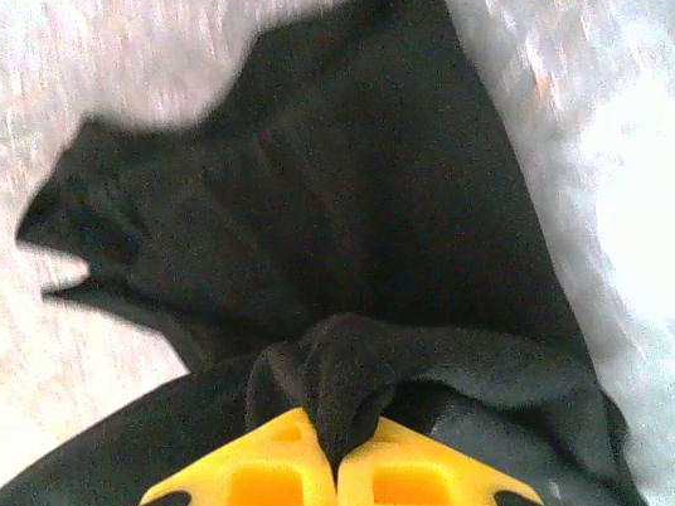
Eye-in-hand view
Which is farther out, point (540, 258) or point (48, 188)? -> Point (48, 188)
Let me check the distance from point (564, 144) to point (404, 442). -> Approx. 113 millimetres
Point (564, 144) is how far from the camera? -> Approx. 149 millimetres
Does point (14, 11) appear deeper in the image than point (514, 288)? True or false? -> True
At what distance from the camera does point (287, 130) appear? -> Approx. 179 millimetres
